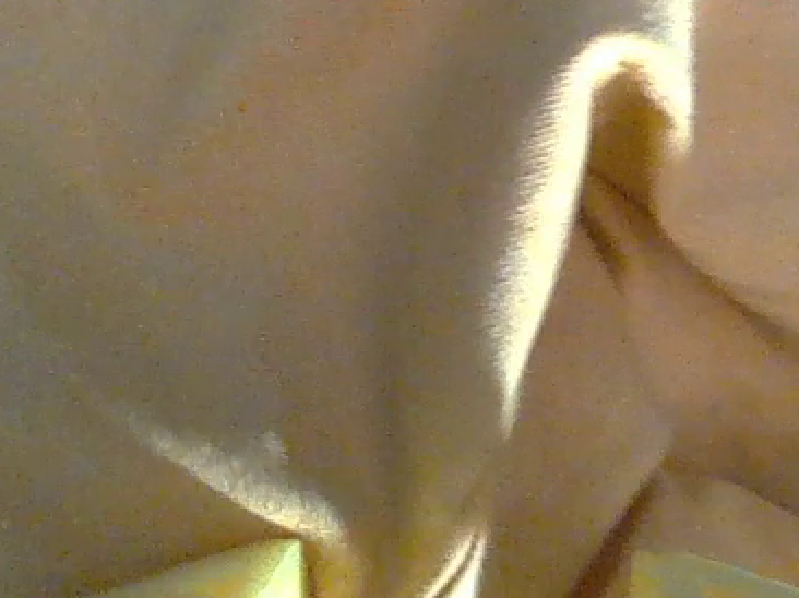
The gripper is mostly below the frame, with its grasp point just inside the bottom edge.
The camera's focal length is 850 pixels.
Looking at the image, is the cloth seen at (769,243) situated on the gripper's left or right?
right

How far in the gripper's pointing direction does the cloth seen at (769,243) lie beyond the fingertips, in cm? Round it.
4 cm

